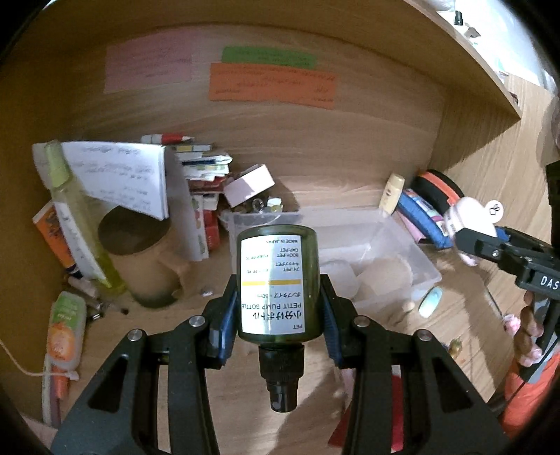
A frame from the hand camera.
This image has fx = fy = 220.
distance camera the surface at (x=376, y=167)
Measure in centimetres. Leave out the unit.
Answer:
41.2
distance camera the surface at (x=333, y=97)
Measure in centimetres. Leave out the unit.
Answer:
30.2
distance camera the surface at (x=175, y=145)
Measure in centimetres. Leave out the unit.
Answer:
26.2
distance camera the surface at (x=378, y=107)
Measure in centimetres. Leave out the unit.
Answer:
32.7
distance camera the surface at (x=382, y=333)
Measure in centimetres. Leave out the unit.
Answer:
6.7
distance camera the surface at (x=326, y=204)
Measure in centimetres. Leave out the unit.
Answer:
43.9
